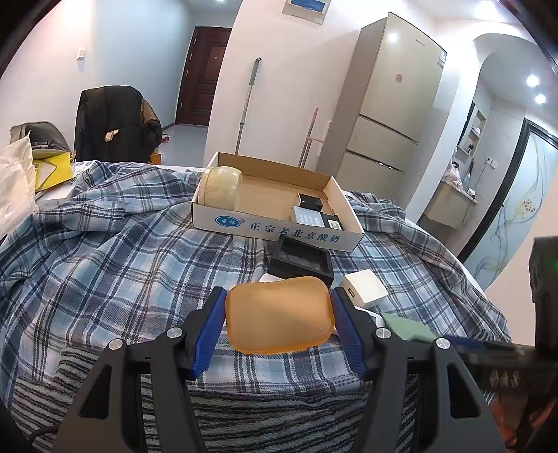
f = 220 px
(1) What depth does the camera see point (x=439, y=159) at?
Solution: 129.9 cm
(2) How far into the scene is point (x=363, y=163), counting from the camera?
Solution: 126.0 cm
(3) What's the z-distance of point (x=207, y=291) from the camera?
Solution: 19.8 cm
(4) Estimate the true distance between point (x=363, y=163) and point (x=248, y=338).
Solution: 139.3 cm
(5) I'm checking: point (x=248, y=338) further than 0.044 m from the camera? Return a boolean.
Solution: true
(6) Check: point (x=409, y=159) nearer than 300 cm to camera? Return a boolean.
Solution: true
